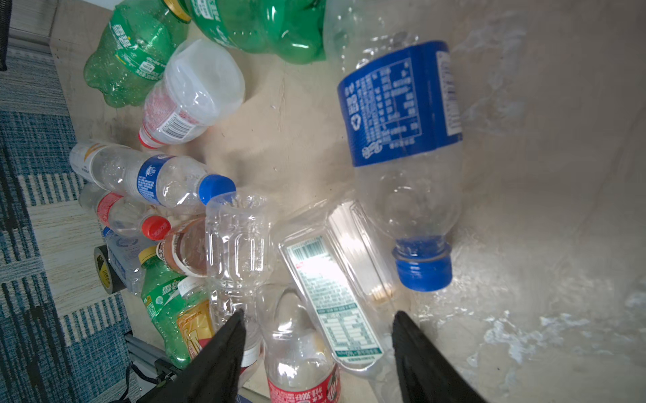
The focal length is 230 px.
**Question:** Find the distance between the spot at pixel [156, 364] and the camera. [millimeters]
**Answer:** 489

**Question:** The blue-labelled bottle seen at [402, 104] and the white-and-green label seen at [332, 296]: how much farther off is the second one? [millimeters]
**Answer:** 29

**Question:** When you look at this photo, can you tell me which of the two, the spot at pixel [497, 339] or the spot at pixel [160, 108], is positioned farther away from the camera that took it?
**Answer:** spot at pixel [160, 108]

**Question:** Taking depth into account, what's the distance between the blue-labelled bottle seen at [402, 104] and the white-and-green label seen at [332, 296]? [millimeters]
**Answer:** 97

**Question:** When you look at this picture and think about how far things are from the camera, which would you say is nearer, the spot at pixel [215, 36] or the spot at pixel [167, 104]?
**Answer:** spot at pixel [215, 36]

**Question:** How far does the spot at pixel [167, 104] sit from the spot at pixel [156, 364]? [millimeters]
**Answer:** 553

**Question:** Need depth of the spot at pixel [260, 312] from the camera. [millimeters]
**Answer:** 185

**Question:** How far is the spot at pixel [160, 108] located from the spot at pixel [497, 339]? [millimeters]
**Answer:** 302

